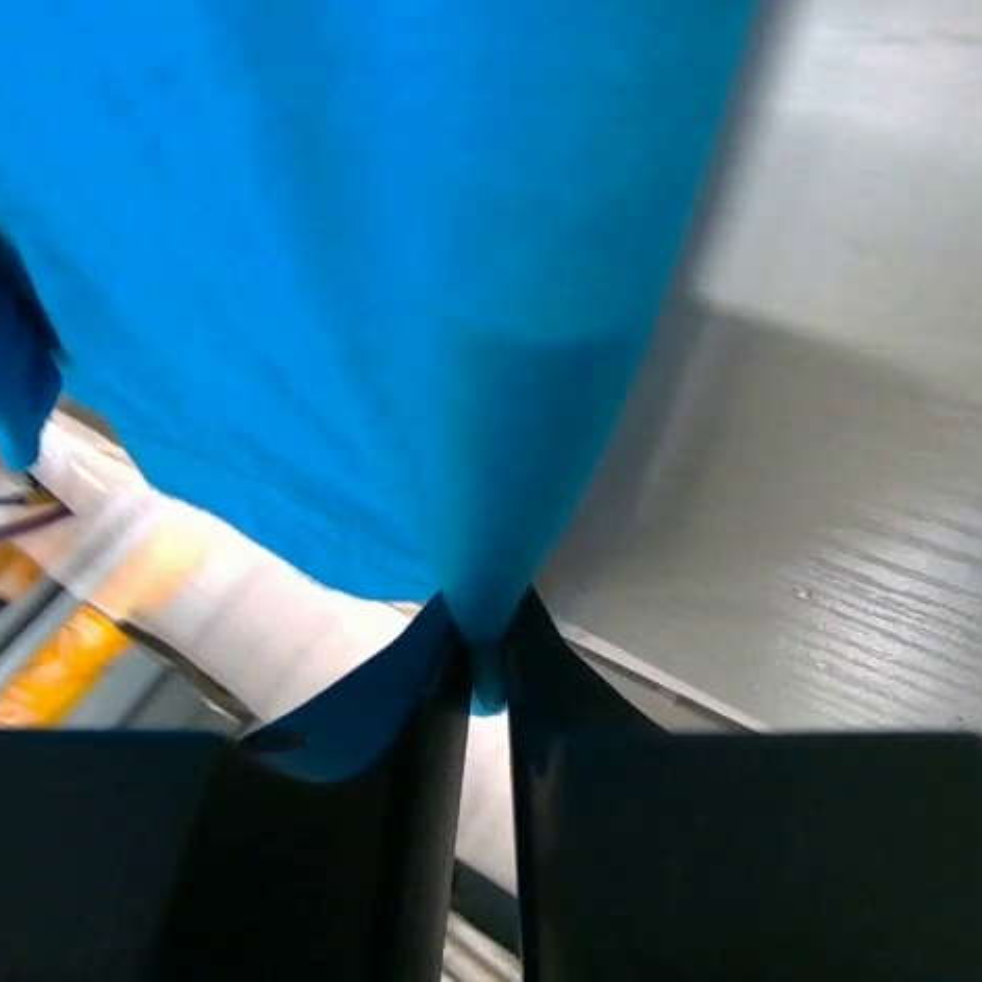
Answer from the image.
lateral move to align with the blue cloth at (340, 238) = left: 1.5 cm
